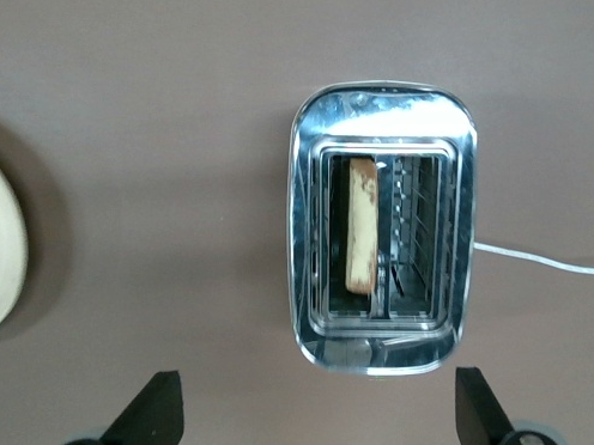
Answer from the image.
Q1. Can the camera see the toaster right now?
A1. yes

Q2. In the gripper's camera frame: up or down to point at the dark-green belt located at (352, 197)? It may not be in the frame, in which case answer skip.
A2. skip

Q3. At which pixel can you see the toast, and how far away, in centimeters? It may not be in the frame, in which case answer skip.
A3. (364, 226), 36.3 centimetres

